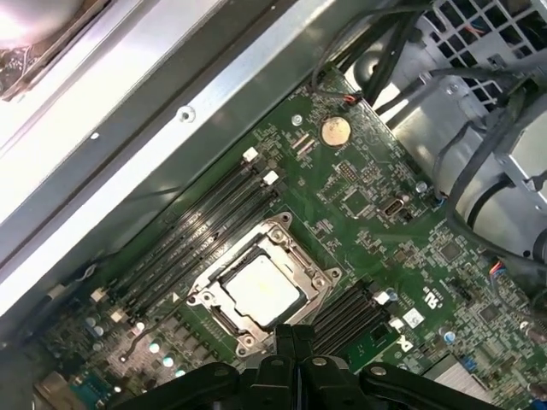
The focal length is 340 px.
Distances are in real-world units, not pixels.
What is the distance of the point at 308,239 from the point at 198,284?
0.089 metres

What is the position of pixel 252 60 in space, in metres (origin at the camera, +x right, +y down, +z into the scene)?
(-0.005, -0.041, 0.091)

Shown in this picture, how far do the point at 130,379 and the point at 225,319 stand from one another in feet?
0.308

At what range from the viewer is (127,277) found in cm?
25.5

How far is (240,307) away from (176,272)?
55 millimetres

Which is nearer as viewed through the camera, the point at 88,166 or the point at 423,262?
the point at 88,166

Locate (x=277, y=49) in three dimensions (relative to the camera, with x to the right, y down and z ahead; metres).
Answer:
(0.001, -0.044, 0.091)

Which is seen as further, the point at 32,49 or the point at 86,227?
the point at 32,49

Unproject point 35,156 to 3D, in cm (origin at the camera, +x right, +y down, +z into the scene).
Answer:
(-19.2, -4.3, 27.2)

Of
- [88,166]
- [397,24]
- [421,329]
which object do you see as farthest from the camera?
[421,329]

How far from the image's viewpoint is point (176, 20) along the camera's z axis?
0.842 ft

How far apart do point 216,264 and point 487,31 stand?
226 millimetres

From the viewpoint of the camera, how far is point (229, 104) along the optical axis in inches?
3.79

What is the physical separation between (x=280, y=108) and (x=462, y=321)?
0.212 m

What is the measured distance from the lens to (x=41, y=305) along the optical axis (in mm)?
207

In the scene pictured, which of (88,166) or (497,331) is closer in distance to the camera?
(88,166)

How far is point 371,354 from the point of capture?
245 millimetres

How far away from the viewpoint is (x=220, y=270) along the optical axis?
0.252 meters

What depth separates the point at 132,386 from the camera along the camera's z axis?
26.8 cm

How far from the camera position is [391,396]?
0.102m

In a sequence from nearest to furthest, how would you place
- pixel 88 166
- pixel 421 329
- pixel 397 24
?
pixel 88 166
pixel 397 24
pixel 421 329

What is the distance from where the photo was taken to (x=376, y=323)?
0.828 ft

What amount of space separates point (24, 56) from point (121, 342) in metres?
0.231
